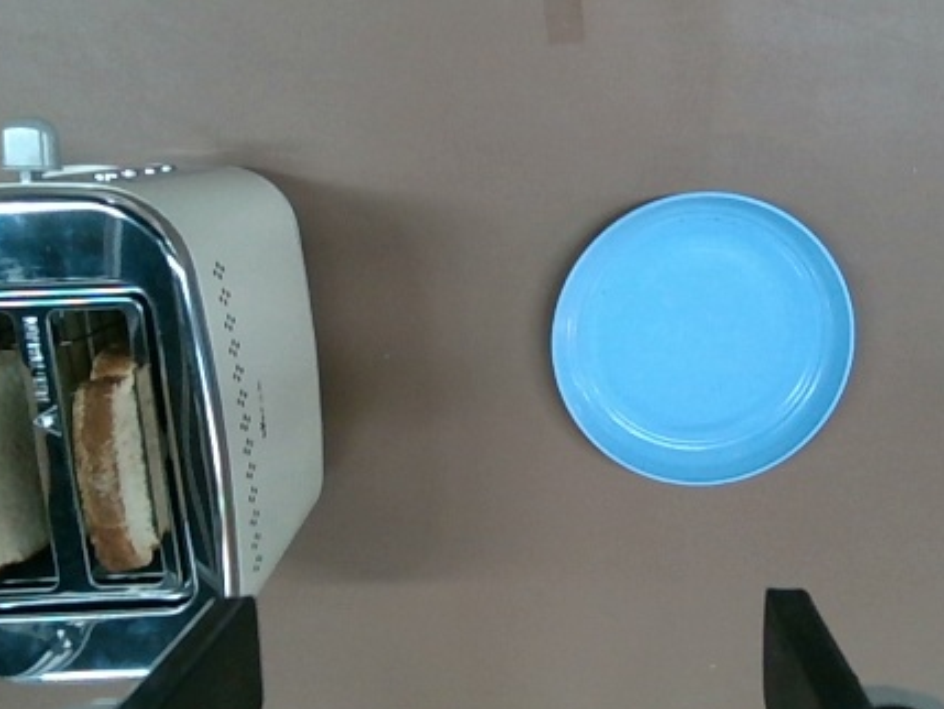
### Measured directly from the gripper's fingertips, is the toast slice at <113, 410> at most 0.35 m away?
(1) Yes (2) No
(1) Yes

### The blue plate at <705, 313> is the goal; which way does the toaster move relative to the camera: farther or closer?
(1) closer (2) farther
(2) farther

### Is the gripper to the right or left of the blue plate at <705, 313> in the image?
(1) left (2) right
(1) left

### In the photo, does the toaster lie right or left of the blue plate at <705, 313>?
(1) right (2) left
(2) left

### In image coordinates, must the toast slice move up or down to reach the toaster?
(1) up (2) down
(1) up

